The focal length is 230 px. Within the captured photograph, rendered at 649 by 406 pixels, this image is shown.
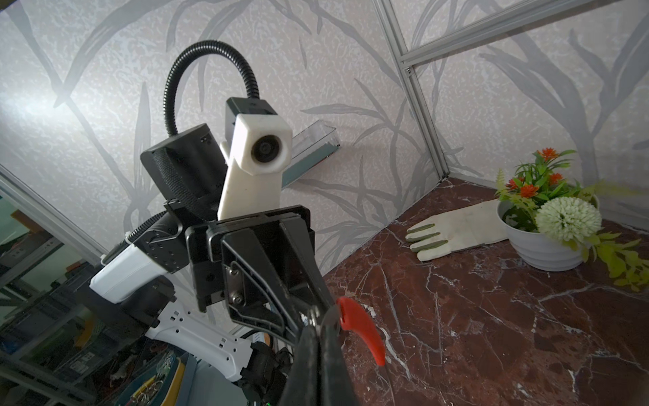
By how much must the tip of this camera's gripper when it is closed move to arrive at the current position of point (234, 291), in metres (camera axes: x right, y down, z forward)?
(-0.058, 0.008, 0.071)

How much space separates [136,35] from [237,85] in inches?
9.31

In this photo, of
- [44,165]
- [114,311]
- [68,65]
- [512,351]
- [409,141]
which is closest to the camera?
[114,311]

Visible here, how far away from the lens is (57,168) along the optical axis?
57.2cm

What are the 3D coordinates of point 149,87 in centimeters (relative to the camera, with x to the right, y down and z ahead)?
(-41.7, -27.5, 57.4)

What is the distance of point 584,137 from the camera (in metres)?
0.438

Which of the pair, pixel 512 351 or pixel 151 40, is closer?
pixel 512 351

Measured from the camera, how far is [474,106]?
0.600m

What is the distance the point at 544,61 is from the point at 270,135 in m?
0.572

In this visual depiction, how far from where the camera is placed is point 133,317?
0.375 metres

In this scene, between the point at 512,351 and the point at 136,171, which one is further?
the point at 136,171

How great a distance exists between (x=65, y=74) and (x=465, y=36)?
900mm

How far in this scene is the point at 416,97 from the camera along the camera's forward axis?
73.6cm

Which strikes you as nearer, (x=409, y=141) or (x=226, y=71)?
(x=226, y=71)

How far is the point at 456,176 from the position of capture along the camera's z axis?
0.792m

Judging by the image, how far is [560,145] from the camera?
0.481m

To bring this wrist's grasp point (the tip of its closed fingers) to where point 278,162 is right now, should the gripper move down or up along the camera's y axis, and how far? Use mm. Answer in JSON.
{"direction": "up", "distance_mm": 78}

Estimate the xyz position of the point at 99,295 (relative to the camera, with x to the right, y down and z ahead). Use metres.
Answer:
(-0.320, 0.125, 0.337)

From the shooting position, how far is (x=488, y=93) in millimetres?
550

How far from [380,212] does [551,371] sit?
568mm

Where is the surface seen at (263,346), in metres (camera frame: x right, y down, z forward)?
(-0.118, 0.299, 0.515)

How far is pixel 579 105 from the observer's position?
16.44 inches

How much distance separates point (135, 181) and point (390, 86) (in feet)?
2.607

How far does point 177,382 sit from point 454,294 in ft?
2.652

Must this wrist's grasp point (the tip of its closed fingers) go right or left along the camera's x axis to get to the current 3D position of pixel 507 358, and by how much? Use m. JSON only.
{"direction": "right", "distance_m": 0.319}

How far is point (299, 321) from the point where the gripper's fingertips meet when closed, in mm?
26

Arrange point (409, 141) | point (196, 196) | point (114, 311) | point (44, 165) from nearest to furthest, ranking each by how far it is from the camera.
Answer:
point (196, 196) < point (114, 311) < point (44, 165) < point (409, 141)
